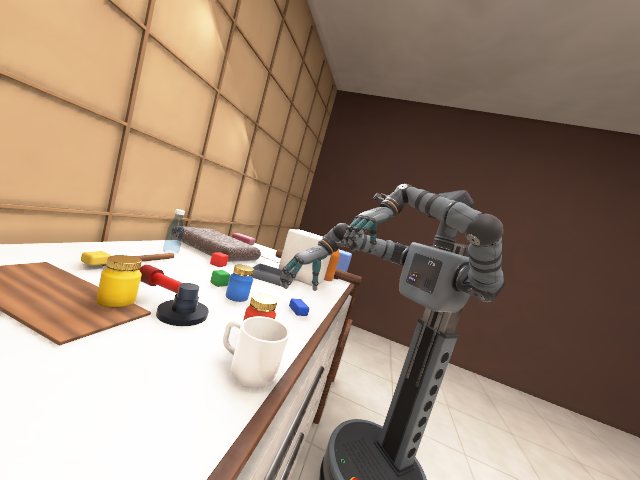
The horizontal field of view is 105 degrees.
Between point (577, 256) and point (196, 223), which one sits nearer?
point (196, 223)

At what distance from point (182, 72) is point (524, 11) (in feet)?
6.47

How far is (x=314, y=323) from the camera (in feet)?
2.43

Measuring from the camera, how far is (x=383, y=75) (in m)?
2.42

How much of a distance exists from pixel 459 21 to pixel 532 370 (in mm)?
3201

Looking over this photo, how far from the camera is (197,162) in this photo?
1.31 m

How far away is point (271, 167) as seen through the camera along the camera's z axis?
6.683 ft

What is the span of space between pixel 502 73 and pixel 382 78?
1021 mm

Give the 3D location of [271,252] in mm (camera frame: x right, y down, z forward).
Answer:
(-317, 82, 1598)

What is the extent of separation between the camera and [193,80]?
114.7cm

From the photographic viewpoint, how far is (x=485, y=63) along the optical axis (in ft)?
6.31

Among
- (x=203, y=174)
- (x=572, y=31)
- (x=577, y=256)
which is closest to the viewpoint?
(x=203, y=174)

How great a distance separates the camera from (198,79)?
1.17m

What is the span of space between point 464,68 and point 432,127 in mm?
707

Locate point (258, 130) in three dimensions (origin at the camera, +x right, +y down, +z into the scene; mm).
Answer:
(-434, -772, 1724)

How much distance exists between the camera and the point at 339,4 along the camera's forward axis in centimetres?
177.2

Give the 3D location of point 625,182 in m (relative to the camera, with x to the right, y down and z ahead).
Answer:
(2.869, -0.540, 2.297)

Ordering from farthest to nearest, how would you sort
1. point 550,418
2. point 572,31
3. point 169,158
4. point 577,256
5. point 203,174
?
point 577,256, point 550,418, point 572,31, point 203,174, point 169,158

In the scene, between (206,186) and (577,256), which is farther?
(577,256)

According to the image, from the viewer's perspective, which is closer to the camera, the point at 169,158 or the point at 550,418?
the point at 169,158

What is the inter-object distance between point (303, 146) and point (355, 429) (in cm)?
232.1

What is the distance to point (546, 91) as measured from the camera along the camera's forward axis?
2.03m

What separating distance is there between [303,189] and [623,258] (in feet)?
10.51
